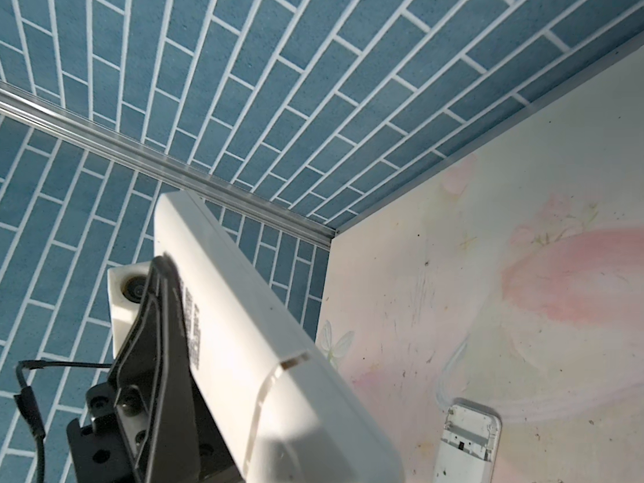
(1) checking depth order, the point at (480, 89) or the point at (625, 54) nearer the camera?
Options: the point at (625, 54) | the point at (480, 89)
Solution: the point at (625, 54)
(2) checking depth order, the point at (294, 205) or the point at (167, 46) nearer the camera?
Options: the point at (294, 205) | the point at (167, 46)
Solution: the point at (167, 46)
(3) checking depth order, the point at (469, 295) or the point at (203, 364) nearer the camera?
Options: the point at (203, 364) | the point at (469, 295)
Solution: the point at (203, 364)
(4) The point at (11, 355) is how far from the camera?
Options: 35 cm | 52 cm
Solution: 52 cm
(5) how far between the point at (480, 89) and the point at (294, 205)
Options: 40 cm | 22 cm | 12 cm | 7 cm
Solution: 40 cm
